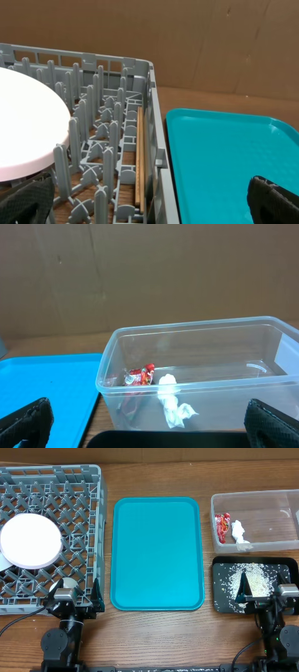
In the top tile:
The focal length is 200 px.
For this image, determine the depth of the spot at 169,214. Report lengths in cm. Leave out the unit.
15.1

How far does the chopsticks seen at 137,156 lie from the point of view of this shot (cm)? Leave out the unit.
31.0

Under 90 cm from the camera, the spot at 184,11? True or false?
True

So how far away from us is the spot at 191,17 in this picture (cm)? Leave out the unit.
51.8

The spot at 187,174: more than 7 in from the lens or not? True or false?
True

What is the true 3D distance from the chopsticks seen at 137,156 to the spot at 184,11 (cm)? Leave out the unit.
39.5

